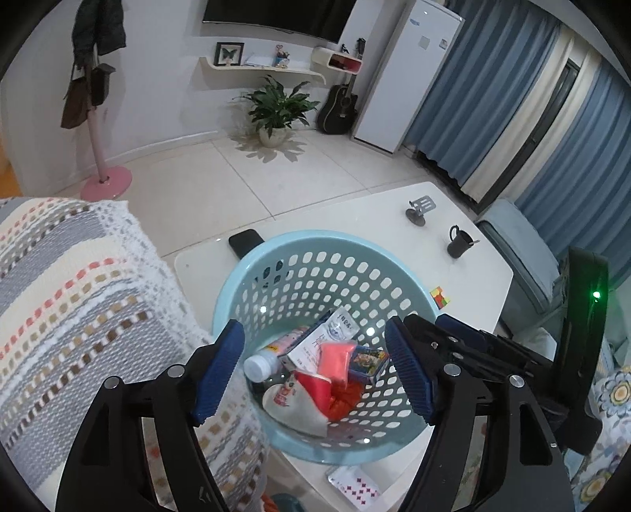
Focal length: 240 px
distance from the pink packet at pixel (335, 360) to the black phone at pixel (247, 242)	0.366 m
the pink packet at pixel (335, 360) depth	0.306 m
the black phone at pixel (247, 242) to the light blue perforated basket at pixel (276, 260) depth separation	0.281 m
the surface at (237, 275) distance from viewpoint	0.231 m
